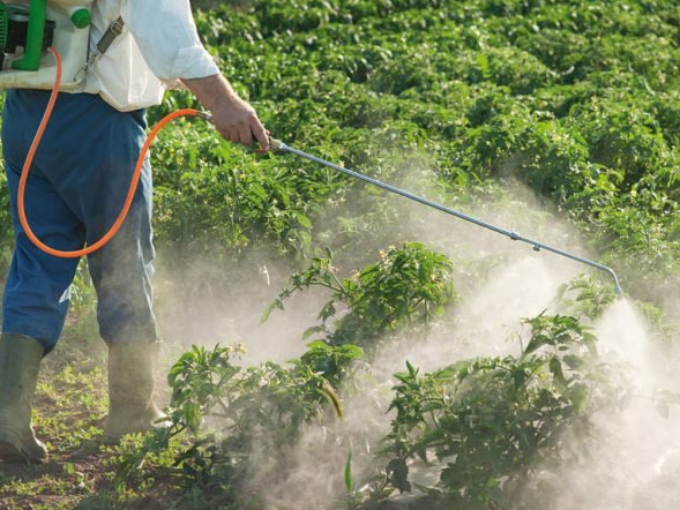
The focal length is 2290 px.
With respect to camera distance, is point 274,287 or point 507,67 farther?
point 507,67

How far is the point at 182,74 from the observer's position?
22.6ft

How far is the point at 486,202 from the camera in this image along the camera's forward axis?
10.4m

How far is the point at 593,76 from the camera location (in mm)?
14801

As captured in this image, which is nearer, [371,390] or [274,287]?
[371,390]

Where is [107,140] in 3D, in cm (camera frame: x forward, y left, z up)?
(723, 73, 36)

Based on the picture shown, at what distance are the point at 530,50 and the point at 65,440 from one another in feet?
34.4

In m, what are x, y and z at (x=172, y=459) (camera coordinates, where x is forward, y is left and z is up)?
(7.35, 0.54, -0.66)

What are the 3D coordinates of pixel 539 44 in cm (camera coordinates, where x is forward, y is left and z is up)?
(1774, -155, 163)

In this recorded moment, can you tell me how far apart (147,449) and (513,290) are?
7.68ft

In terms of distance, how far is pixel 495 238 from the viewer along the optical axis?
32.2ft

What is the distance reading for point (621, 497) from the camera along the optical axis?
6780 millimetres

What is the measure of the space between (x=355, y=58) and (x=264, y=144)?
970cm

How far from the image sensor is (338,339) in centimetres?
803

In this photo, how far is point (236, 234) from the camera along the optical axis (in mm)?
9939

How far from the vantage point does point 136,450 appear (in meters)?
7.23

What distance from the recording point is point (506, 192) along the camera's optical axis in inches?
421

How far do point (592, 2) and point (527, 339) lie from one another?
1395 centimetres

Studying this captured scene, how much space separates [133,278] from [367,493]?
1.13m

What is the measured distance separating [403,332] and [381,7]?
1361 centimetres

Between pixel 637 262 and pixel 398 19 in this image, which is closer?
pixel 637 262

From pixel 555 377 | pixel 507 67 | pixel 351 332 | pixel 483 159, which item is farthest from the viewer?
pixel 507 67

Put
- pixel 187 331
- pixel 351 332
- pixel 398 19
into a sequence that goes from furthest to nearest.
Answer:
pixel 398 19
pixel 187 331
pixel 351 332
